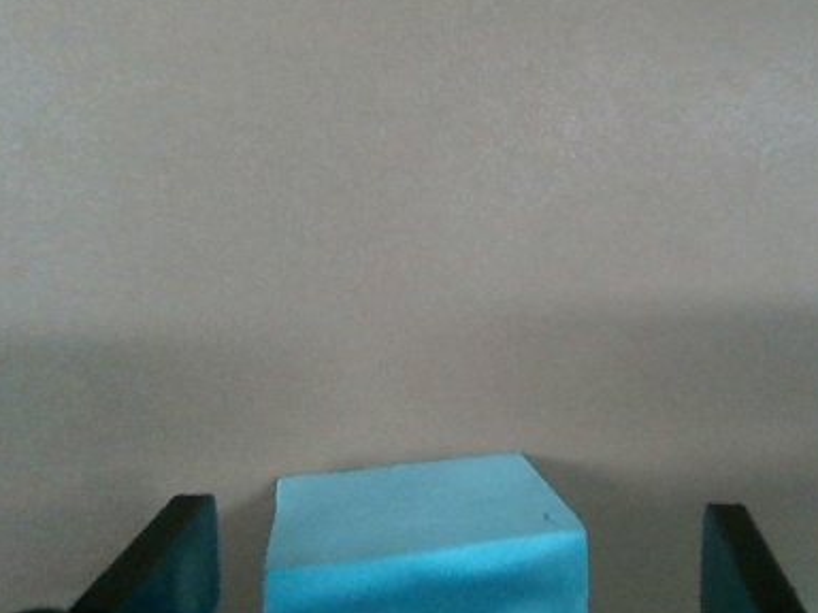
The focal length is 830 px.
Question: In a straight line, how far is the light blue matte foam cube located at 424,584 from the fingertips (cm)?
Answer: 1.5 cm

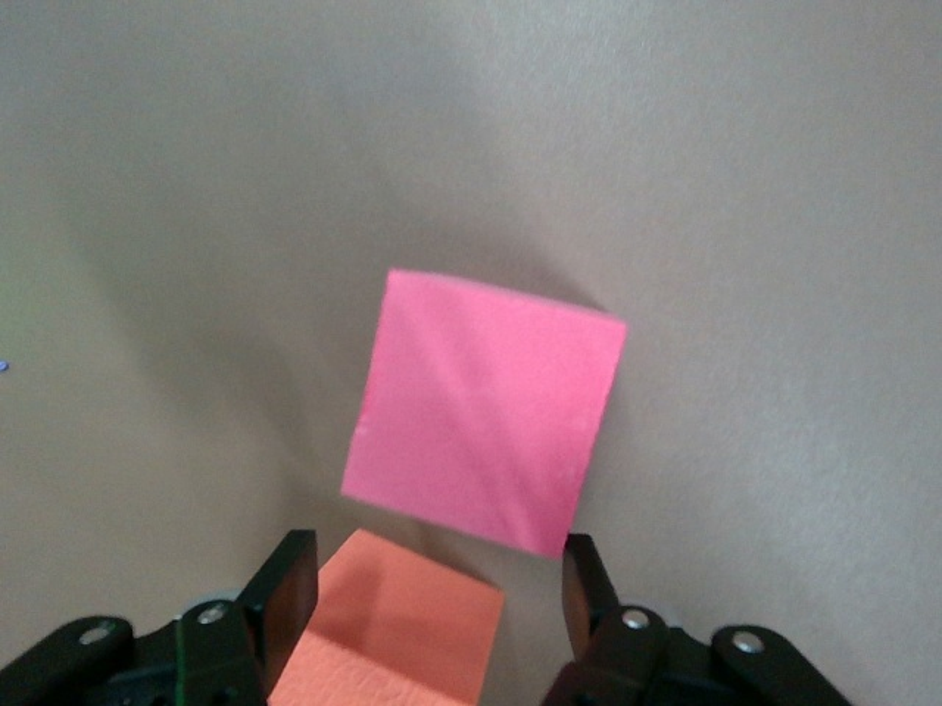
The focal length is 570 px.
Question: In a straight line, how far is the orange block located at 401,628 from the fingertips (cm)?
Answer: 2.4 cm

